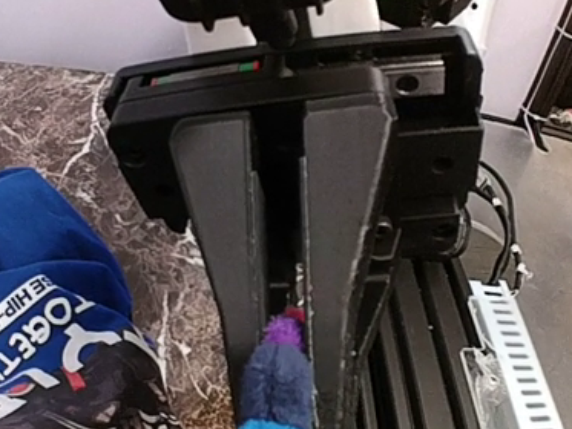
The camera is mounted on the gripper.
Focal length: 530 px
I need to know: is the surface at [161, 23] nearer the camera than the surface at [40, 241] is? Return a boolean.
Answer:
False
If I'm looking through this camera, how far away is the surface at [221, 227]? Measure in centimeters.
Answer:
11.0 cm.
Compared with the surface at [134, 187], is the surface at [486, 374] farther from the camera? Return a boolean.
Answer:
True
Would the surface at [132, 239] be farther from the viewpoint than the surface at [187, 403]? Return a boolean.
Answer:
True
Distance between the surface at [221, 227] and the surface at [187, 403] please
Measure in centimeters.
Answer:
21.0 cm.
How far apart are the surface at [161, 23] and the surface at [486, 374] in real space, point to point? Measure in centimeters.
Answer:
51.1 cm.
